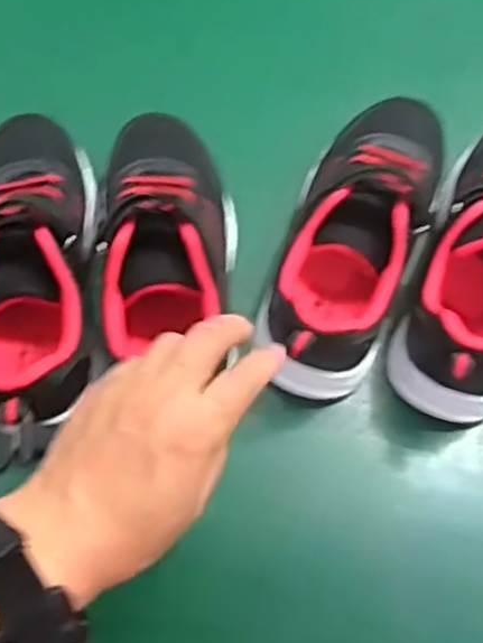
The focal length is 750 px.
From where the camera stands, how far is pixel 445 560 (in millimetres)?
465

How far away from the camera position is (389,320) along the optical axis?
0.508m

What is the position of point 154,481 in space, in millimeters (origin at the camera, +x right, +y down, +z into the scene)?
(-35, 64, 308)

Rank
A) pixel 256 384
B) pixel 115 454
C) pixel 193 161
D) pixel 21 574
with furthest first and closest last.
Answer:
pixel 193 161 > pixel 256 384 > pixel 115 454 > pixel 21 574

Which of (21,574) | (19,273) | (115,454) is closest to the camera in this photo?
(21,574)

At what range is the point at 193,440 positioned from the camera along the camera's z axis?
0.318 metres

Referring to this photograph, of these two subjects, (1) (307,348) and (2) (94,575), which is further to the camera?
(1) (307,348)

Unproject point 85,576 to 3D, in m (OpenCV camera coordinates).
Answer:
(-0.060, 0.098, 0.299)

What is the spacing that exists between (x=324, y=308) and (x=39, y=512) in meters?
0.250

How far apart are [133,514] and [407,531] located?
0.754ft

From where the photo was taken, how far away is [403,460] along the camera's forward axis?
485 mm

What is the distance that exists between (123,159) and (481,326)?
0.880 feet

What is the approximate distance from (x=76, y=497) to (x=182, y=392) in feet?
0.198

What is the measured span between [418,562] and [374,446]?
7.2 cm

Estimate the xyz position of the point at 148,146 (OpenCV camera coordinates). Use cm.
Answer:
(-6.6, -12.5, 52.6)

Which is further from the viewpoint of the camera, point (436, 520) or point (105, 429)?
point (436, 520)

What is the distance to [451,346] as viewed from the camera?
437 millimetres

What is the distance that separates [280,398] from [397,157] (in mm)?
183

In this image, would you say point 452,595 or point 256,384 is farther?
point 452,595

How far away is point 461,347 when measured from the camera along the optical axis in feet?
1.419

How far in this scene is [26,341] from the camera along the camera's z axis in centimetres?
48.4

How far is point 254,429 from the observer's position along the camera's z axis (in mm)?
488

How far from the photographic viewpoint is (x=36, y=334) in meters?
0.487
